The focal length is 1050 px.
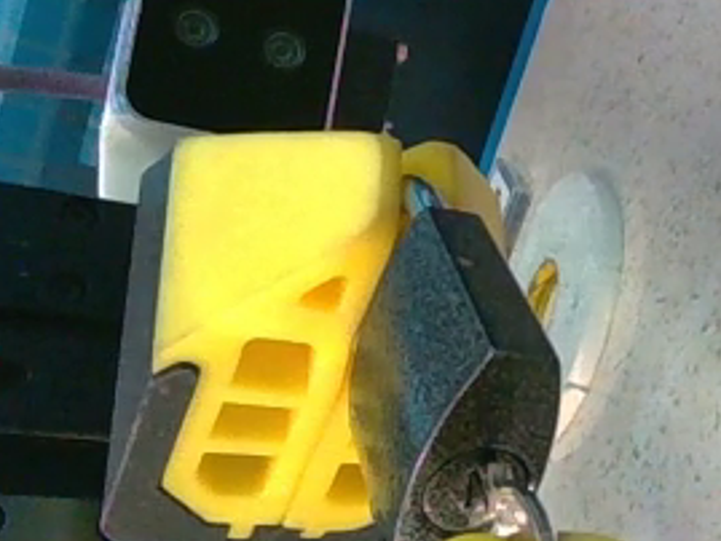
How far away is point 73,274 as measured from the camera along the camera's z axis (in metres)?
0.193

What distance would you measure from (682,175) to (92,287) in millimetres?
241

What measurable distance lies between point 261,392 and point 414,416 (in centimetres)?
4.3

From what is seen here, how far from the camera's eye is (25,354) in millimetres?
187

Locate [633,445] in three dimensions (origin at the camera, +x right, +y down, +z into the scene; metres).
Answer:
(0.092, 0.060, 0.350)

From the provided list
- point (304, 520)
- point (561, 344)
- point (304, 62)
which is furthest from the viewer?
point (561, 344)

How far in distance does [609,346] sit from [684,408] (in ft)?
0.234

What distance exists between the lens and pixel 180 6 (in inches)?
8.32

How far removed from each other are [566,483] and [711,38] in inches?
6.96

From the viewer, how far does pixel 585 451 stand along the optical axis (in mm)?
390

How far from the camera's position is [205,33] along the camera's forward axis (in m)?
0.213

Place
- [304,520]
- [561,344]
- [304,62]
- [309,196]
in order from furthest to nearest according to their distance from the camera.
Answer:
1. [561,344]
2. [304,62]
3. [304,520]
4. [309,196]

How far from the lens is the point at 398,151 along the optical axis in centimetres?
13.3

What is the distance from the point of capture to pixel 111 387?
7.44 inches

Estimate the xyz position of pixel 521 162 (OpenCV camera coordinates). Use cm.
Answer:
(9.0, -6.0, 57.6)

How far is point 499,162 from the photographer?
0.585 m

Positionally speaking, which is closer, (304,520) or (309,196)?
(309,196)

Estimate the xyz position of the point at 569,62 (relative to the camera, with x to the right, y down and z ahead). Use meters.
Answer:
(0.110, -0.109, 0.539)

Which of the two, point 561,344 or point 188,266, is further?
point 561,344

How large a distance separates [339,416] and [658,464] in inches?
8.26

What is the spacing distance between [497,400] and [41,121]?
2.092ft

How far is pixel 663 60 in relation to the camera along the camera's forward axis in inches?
16.23
